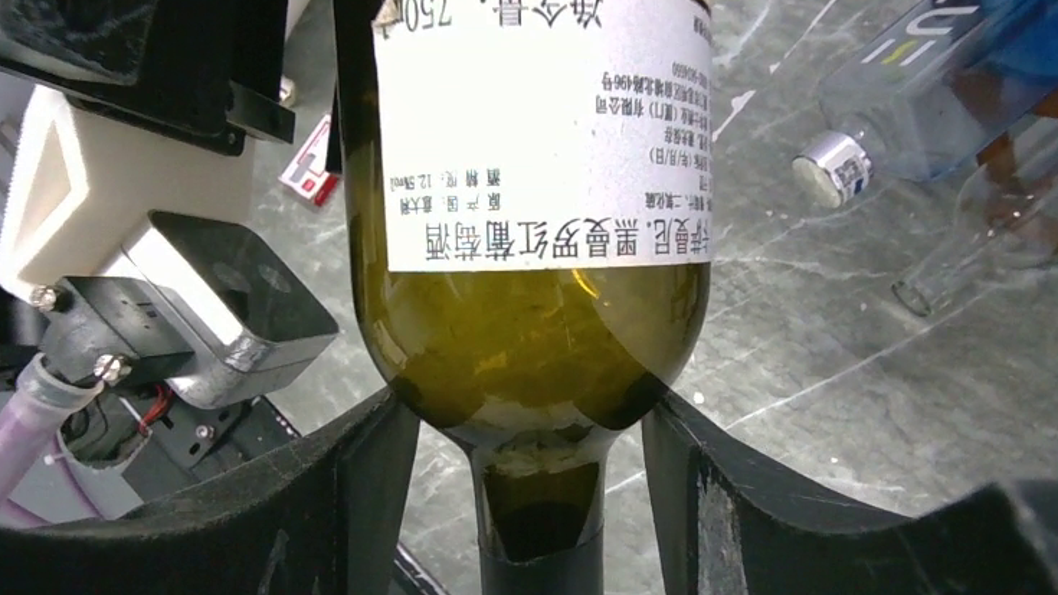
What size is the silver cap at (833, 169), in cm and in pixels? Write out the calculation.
Actual span ≈ 3.4 cm
Opposite edges: (809, 145), (858, 194)
Span in pixels = √((858 - 809)² + (194 - 145)²) = 69 px
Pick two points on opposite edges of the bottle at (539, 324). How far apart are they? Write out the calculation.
Actual span ≈ 6.4 cm
Opposite edges: (360, 324), (700, 324)
Span in pixels = 700 - 360 = 340 px
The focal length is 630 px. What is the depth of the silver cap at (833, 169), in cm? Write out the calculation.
Depth = focal length × actual span / span in pixels = 630 × 3.4 / 69 = 31.0 cm
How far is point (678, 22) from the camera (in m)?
0.104
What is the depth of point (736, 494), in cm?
8.1
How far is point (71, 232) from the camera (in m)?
0.122
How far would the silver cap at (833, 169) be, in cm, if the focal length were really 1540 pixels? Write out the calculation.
Depth = focal length × actual span / span in pixels = 1540 × 3.4 / 69 = 75.9 cm
